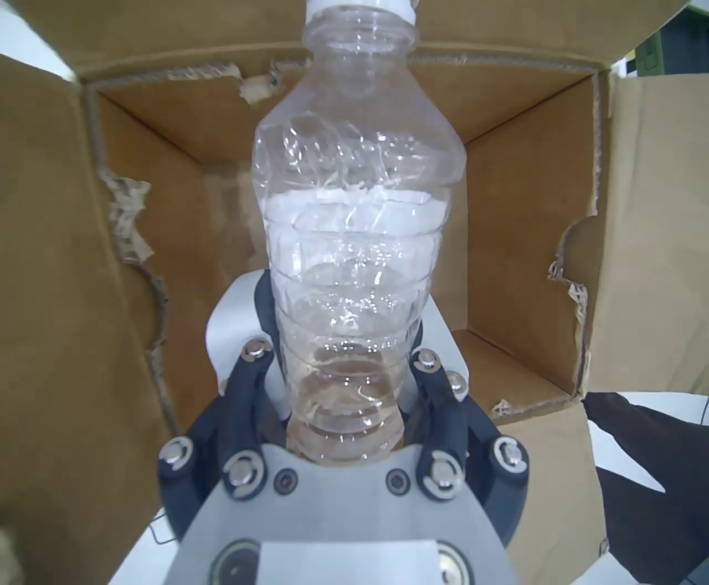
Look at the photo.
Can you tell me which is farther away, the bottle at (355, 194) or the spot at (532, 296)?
spot at (532, 296)
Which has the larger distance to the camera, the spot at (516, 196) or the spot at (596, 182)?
spot at (516, 196)
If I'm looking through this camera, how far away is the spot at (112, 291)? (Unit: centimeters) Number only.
12.8
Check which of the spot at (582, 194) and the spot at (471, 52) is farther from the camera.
spot at (582, 194)
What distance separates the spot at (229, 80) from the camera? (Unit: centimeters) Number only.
13.1
